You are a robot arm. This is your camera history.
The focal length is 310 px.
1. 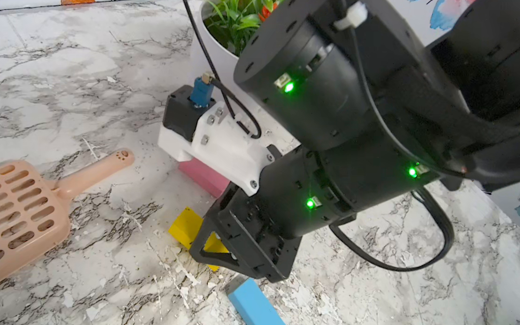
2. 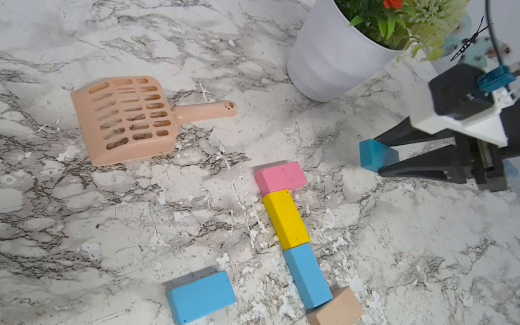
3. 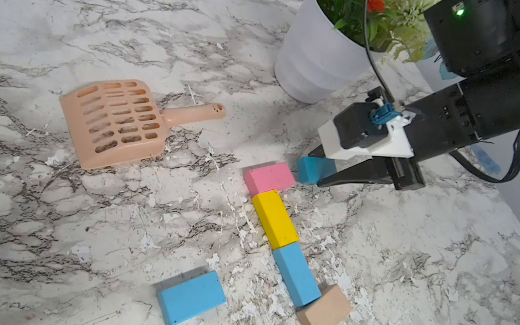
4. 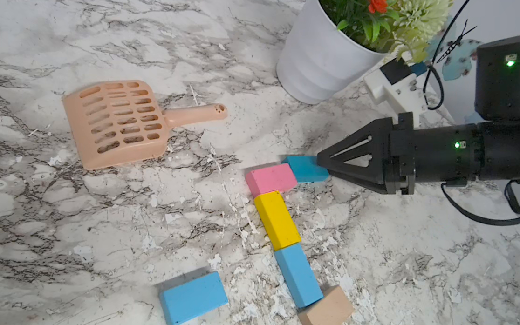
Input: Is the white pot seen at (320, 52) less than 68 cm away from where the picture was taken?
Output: Yes
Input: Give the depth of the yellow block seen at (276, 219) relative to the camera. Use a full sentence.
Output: The depth at the yellow block seen at (276, 219) is 35.4 cm.
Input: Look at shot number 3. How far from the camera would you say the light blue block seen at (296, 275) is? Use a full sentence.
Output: The light blue block seen at (296, 275) appears at a camera distance of 33.6 cm.
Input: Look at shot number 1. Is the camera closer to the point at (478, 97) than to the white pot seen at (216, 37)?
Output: Yes
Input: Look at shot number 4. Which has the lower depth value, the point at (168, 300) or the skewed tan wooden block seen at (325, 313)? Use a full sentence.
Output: Of the skewed tan wooden block seen at (325, 313) and the point at (168, 300), the one nearer the lens is the point at (168, 300).
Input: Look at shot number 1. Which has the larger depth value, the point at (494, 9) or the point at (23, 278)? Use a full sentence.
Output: Between the point at (494, 9) and the point at (23, 278), the object deeper in the scene is the point at (23, 278).
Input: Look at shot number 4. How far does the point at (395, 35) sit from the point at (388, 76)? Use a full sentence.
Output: The distance separating the point at (388, 76) and the point at (395, 35) is roughly 7.5 cm.
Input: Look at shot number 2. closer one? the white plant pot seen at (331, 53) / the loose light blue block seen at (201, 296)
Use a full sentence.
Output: Out of the white plant pot seen at (331, 53) and the loose light blue block seen at (201, 296), closest to the camera is the loose light blue block.
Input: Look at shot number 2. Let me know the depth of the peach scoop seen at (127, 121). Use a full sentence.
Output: The distance from the camera to the peach scoop seen at (127, 121) is 29.6 cm.
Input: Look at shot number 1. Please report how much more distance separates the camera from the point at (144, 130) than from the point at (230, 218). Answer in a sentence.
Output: The depth of the point at (144, 130) minus the depth of the point at (230, 218) comes out to 16.2 cm.
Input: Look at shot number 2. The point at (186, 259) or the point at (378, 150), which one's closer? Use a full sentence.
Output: Of the two, the point at (378, 150) and the point at (186, 259), the one nearest the camera is the point at (186, 259).
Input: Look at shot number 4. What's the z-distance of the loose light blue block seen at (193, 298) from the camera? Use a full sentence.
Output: Along the camera's viewing axis, the loose light blue block seen at (193, 298) is 26.7 cm out.
